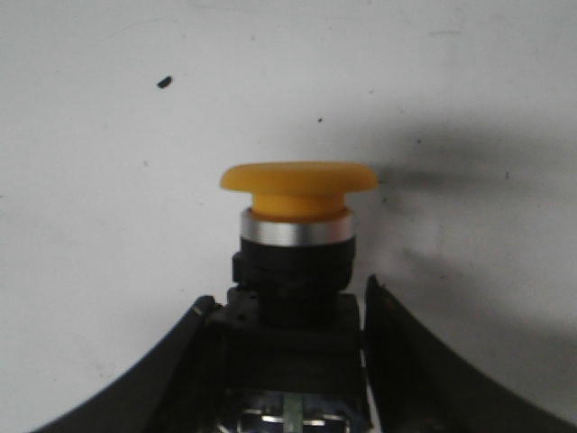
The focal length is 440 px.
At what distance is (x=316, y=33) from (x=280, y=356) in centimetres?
10.9

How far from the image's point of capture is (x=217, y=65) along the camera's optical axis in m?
0.161

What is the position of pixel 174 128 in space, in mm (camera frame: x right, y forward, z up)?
(-42, 166, 29)

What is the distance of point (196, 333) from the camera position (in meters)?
0.090

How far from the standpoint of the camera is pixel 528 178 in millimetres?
142

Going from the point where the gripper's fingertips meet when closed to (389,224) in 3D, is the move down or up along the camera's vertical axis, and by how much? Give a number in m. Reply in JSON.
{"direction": "up", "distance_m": 0.026}

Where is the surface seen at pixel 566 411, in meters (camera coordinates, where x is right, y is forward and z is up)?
(0.091, 0.145, -0.067)

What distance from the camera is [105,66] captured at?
6.72 inches

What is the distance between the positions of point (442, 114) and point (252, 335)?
0.319ft

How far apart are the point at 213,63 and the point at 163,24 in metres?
0.024

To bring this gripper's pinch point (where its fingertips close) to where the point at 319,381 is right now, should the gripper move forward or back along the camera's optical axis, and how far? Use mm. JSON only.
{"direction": "back", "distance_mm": 26}

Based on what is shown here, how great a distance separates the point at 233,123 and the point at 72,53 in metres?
0.071

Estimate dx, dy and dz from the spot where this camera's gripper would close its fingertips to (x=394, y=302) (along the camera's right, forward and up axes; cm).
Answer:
(2.2, -1.3, 1.0)

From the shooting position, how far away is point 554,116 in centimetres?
13.9

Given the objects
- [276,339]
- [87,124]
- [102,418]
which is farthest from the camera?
[87,124]

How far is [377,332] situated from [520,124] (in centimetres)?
8.6

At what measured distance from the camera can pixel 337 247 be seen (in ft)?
0.317

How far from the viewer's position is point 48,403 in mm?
188

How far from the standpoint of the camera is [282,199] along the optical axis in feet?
0.317

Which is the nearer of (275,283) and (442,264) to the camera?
(275,283)

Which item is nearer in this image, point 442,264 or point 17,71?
point 442,264

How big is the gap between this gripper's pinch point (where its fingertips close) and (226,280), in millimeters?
56

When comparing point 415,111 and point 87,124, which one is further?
point 87,124

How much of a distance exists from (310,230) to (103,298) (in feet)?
0.391

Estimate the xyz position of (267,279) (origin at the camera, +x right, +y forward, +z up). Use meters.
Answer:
(-0.004, 0.096, -0.016)

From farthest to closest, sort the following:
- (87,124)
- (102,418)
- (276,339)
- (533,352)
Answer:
(87,124) > (533,352) > (276,339) > (102,418)

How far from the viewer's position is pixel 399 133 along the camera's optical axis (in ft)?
0.490
